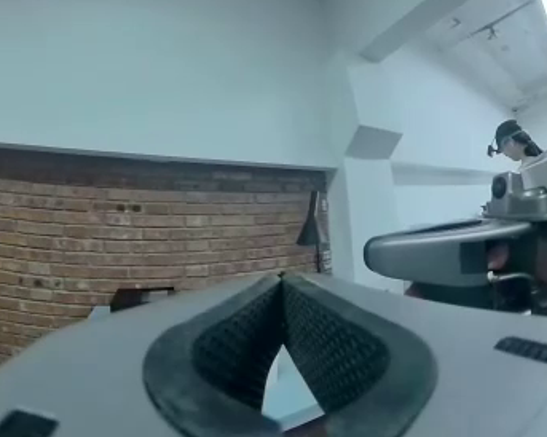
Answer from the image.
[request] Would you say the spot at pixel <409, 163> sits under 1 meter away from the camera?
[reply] no
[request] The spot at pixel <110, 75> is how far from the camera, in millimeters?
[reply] about 837 millimeters
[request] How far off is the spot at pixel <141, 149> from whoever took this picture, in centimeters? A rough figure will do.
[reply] about 92 centimeters
